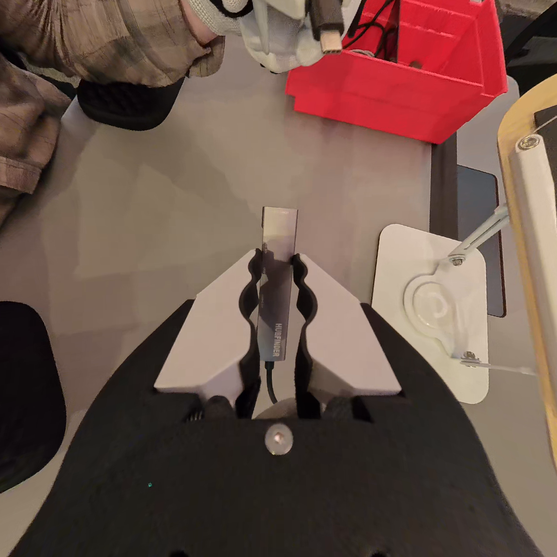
Input: distance camera the grey hub at (278, 271)
A: 99.1 cm
B: 28.4 cm
C: 53.1 cm
D: 15.2 cm
Output: D
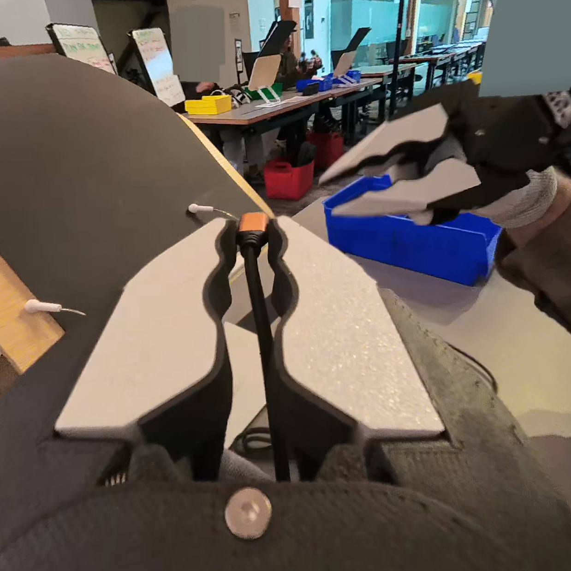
Input: distance camera the surface at (65, 83)
A: 28.4 cm
B: 42.2 cm
C: 62.5 cm
Output: B
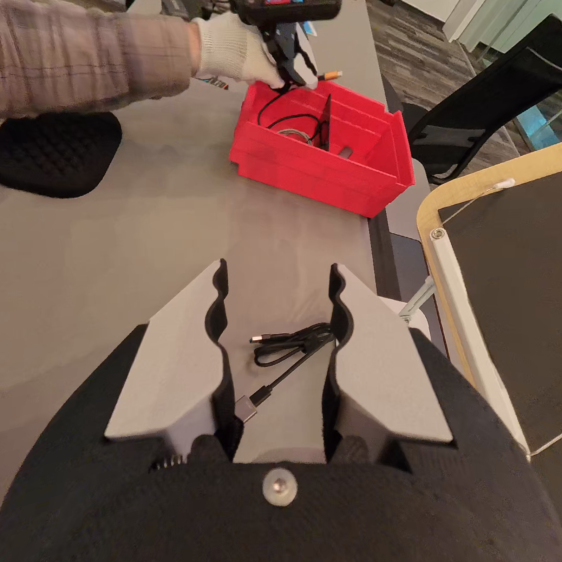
Input: distance camera the surface at (61, 46)
A: 8.3 cm
B: 63.2 cm
C: 16.3 cm
D: 32.1 cm
Output: D
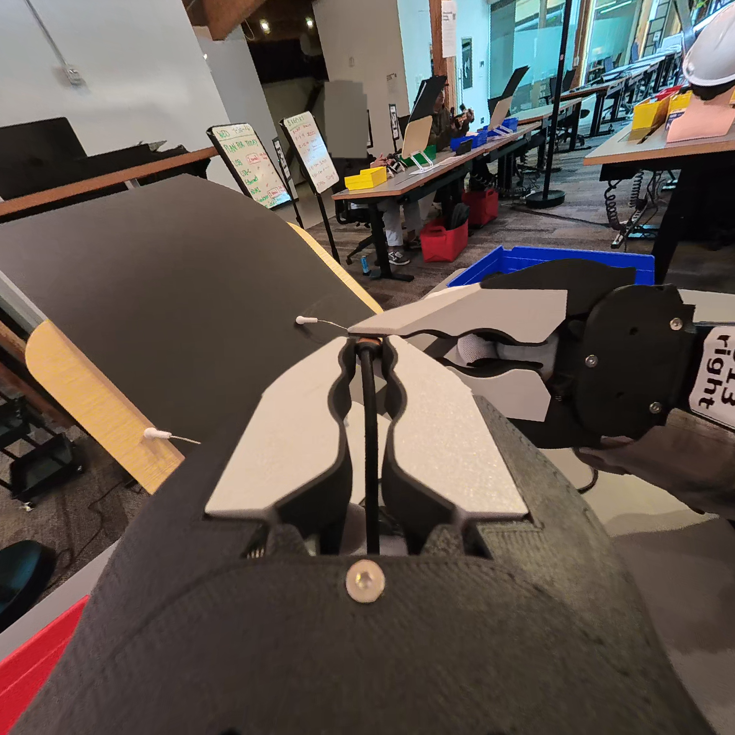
Input: distance camera the surface at (133, 330)
A: 17.8 cm
B: 10.1 cm
C: 54.8 cm
D: 31.2 cm
Output: D
